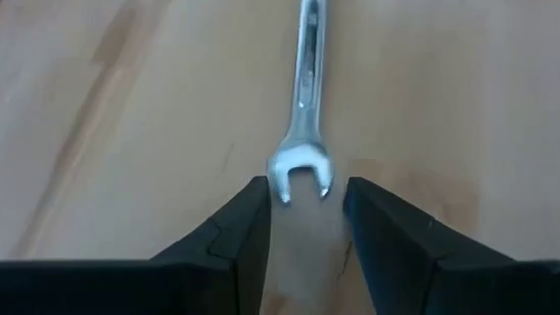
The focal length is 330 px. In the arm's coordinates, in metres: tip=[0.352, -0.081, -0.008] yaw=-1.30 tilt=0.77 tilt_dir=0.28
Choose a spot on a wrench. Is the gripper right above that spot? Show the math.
Wrench: pixel (302, 152)
Going straight down, the gripper lands at: (311, 191)
Error right in the image ~ -0.003 m
Error up in the image ~ 0.013 m
Image right, in the arm's axes = (cos(yaw), sin(yaw)) = (cos(-1.30), sin(-1.30)) = (0.267, -0.964)
Image up, in the arm's axes = (-sin(yaw), cos(yaw)) = (0.964, 0.267)
Move = error right * image right + error up * image up = -0.003 * (0.267, -0.964) + 0.013 * (0.964, 0.267) = (0.012, 0.006) m
Goal = tip + move = (0.352, -0.081) + (0.012, 0.006) = (0.364, -0.075) m
Distance to move = sqrt(0.012**2 + 0.006**2) = 0.013 m
Lined up (within 0.02 m)? 0.013 < 0.02, so yes
